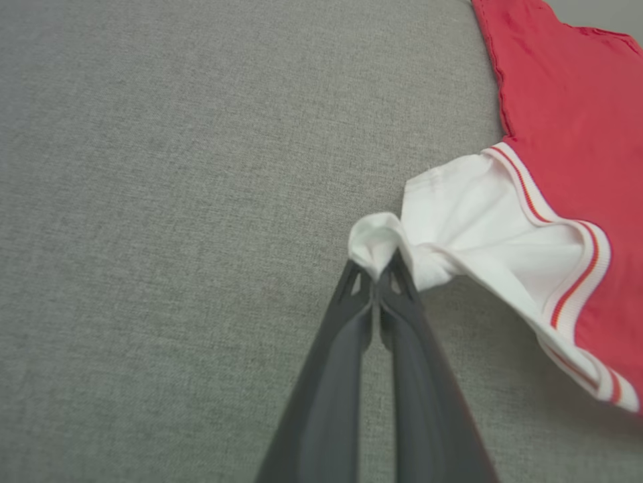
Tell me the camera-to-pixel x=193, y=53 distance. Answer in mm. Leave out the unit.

204

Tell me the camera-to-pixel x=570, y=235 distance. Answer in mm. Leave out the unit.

123

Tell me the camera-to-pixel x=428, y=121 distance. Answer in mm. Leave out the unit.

191

